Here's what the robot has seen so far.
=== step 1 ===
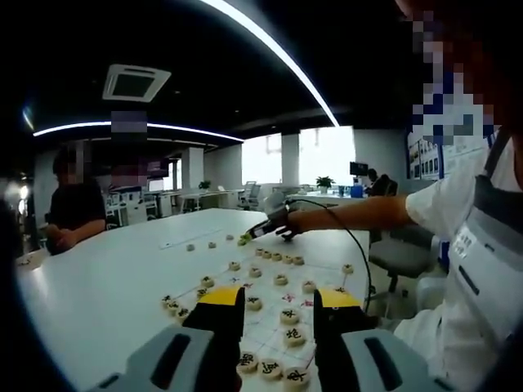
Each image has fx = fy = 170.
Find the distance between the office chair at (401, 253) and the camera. Roughly 803 millimeters.
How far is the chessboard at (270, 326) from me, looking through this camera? Roughly 201 millimeters.
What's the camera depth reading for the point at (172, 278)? Roughly 315 millimeters.
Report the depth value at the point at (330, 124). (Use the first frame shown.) Roughly 4200 millimeters.
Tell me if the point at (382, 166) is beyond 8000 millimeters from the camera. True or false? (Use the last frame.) False.
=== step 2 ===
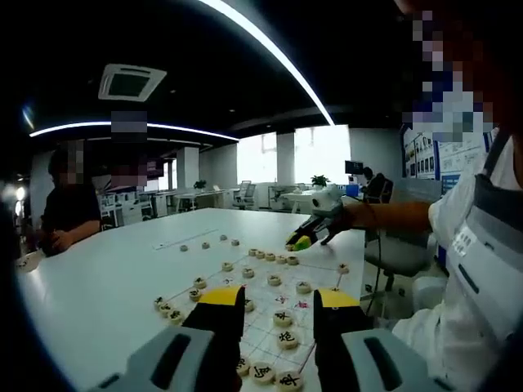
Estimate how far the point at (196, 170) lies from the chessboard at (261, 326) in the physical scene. Roughly 7028 millimeters.
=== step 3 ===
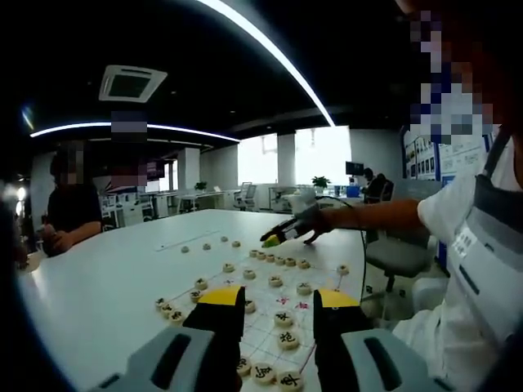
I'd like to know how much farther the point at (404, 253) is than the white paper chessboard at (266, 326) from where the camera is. Roughly 574 millimeters.
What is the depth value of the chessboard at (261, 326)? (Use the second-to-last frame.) Roughly 199 millimeters.
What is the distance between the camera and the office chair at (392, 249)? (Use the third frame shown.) Roughly 878 millimeters.
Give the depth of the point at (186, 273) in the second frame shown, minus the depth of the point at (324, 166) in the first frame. -4149 millimeters.
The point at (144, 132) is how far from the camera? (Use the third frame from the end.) Roughly 3533 millimeters.
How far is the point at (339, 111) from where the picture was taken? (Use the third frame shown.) Roughly 3286 millimeters.
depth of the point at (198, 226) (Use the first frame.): Roughly 805 millimeters.
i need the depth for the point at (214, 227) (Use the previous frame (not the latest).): Roughly 739 millimeters.
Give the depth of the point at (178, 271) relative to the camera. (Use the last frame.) Roughly 349 millimeters.
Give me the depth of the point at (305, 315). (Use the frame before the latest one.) Roughly 220 millimeters.
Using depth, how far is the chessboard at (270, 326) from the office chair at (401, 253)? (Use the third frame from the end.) Roughly 983 millimeters.
